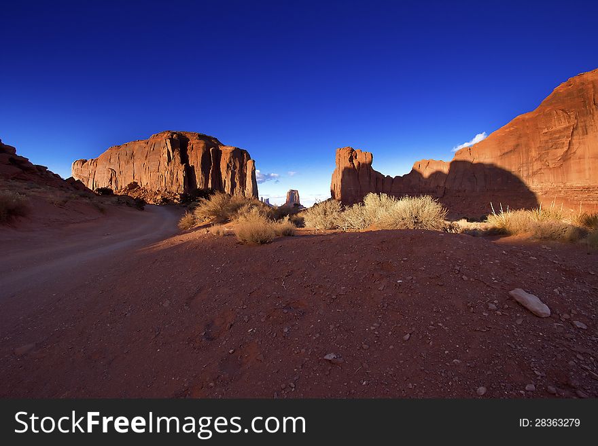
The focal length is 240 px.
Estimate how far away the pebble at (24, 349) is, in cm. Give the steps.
Endpoints: (15, 354), (35, 344)
True size ≈ 25.5 cm
Size in pixels = √((35 - 15)² + (354 - 344)²) = 22 px
Depth = focal length · true size / size in pixels = 240 · 25.5 / 22 = 278.2 cm
